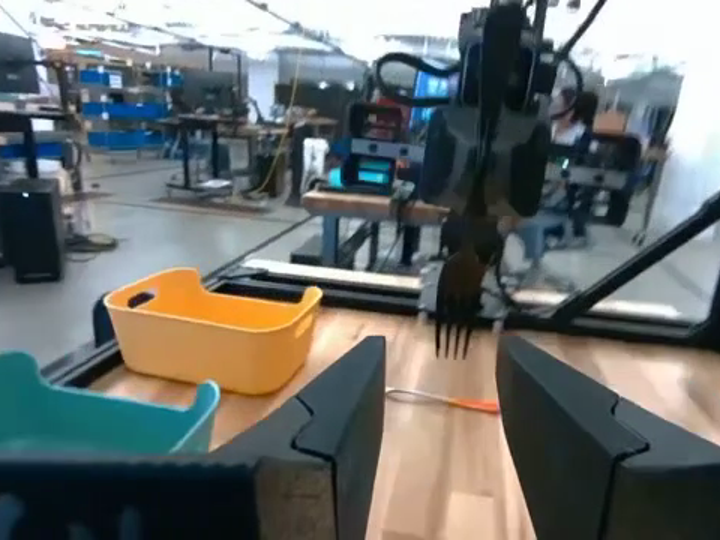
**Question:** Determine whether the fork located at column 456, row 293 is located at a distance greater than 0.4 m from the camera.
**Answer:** Yep

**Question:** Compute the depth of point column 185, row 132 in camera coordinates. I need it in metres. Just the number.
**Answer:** 5.45

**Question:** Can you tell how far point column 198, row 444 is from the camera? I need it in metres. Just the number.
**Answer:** 0.33

